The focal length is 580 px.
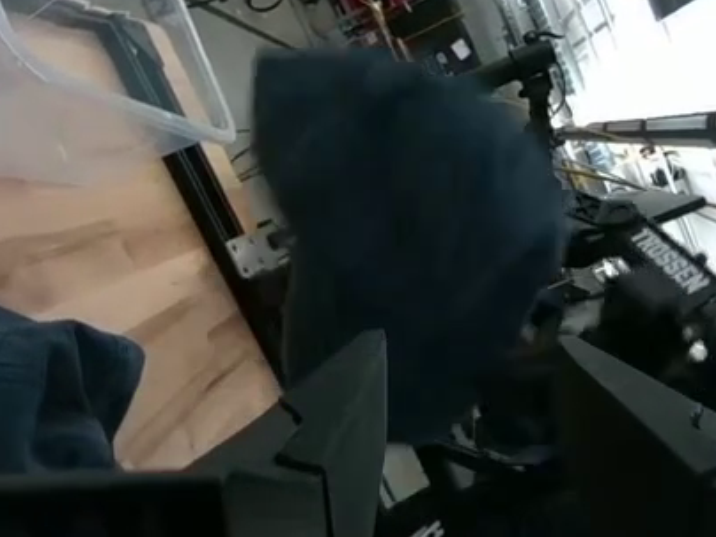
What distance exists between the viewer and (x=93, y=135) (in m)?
0.43

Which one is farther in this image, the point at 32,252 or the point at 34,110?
the point at 32,252

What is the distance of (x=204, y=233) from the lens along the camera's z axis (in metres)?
0.73

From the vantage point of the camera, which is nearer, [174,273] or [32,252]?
[32,252]

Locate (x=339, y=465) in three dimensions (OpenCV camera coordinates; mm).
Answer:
(-2, 23, 68)

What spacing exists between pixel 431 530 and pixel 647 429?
0.75 metres

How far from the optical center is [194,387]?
58.7cm

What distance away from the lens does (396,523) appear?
77.4 centimetres

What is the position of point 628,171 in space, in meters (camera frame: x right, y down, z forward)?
(2.335, -0.843, 4.703)

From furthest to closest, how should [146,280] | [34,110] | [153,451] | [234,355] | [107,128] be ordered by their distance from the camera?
1. [234,355]
2. [146,280]
3. [153,451]
4. [107,128]
5. [34,110]

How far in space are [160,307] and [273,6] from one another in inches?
193.00

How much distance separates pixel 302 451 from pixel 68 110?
37.6 centimetres

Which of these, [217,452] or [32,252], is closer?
[217,452]

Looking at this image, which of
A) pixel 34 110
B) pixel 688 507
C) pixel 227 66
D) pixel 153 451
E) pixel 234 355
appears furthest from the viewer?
pixel 227 66

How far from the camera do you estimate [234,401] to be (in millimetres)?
640

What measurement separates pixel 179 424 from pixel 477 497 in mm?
398

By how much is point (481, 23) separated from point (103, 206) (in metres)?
4.83

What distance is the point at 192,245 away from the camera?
69.2cm

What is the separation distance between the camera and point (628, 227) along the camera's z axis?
56.1 cm

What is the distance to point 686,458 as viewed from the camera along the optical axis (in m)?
0.06

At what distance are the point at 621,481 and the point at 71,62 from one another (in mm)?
676

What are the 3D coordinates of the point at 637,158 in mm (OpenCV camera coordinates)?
(2405, -948, 4677)

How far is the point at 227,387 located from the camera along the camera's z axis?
63.7cm
